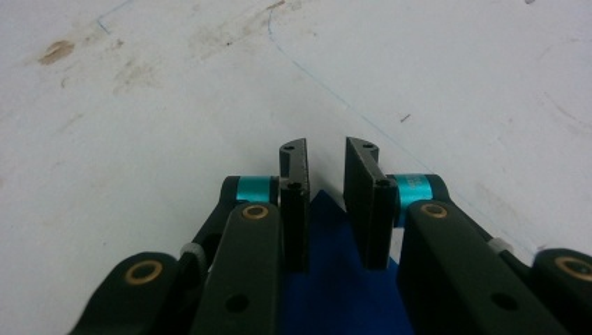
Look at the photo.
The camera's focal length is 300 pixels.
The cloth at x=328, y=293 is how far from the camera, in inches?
around 3.6in
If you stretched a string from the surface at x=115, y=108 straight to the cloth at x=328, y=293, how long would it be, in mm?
around 113mm
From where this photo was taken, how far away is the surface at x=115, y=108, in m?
around 0.128m
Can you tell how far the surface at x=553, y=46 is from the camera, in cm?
around 13.9cm
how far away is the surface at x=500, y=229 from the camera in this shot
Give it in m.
around 0.105m
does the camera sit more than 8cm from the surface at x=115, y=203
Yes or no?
yes
